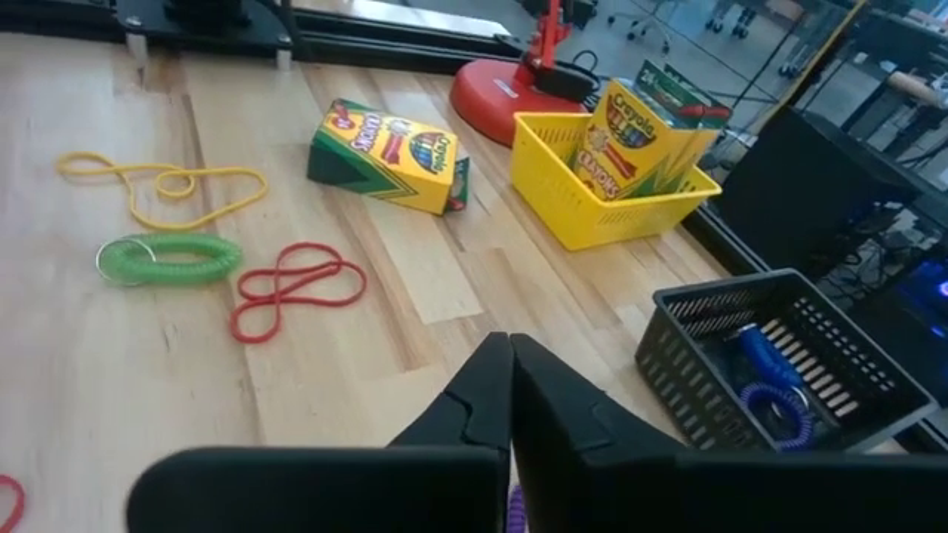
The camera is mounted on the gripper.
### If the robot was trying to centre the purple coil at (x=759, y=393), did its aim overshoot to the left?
Yes.

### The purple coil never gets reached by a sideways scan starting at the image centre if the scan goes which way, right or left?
Left.

